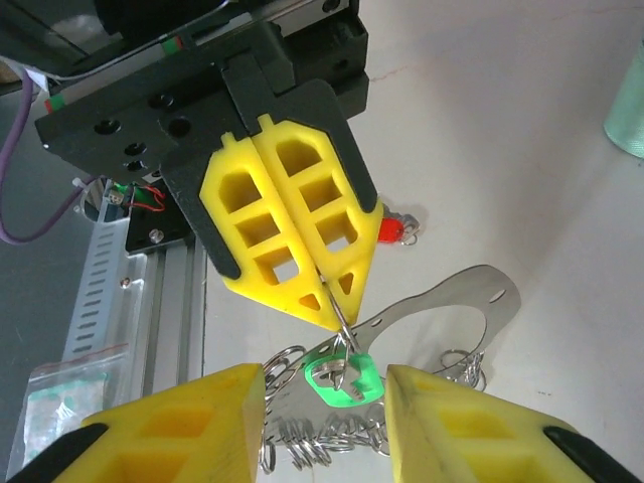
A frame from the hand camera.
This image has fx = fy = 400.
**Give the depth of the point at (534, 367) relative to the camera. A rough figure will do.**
Approximately 25 centimetres.

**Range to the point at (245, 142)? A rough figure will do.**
Approximately 11 centimetres.

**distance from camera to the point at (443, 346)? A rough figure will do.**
Approximately 27 centimetres.

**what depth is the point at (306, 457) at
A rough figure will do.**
Approximately 25 centimetres.

